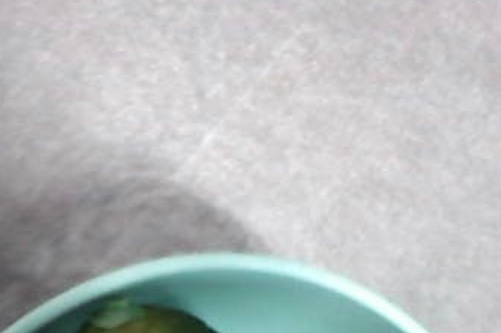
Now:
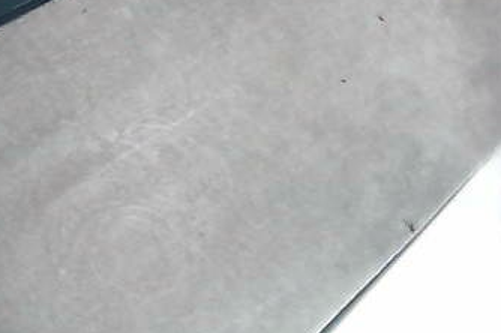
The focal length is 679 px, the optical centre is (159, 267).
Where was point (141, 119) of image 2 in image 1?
[99, 196]
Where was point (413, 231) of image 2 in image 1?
out of view
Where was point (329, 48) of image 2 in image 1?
out of view
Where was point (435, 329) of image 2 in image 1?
out of view
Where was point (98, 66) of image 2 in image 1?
out of view
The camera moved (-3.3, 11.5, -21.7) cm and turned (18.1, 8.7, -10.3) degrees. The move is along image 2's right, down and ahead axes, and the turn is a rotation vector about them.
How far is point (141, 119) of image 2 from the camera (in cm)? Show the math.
Same point in image 1: (99, 196)
Lens distortion: small
Corrected for the turn = (99, 196) rotated by (-18.1, -8.7, 10.3) degrees = (-15, 393)
Parallax in y = 393 - 119 = 274 px
Pixels from centre = 393 - 267 = 126 px
Depth = (focal length × move down - pixels from centre × move ahead) / parallax = (679 × 11.5 - 126 × (-21.7)) / 274 = (7808.5 - (-2734.2)) / 274 = 10542.7 / 274 = 38.5 cm
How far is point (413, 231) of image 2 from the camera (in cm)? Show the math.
Same point in image 1: out of view, so can't triangulate
Depth by eye ≈ 43.8 cm
